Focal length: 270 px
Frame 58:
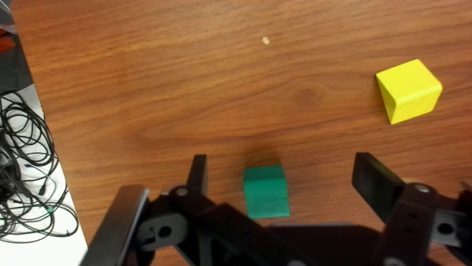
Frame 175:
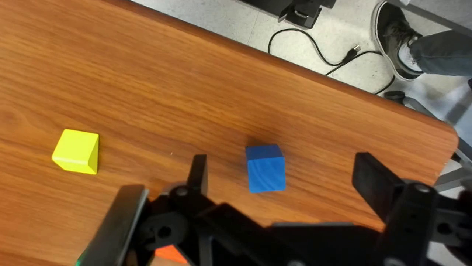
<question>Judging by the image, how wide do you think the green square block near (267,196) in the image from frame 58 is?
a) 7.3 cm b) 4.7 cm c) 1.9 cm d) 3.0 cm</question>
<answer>d) 3.0 cm</answer>
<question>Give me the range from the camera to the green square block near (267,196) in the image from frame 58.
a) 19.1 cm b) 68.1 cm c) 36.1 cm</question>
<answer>a) 19.1 cm</answer>
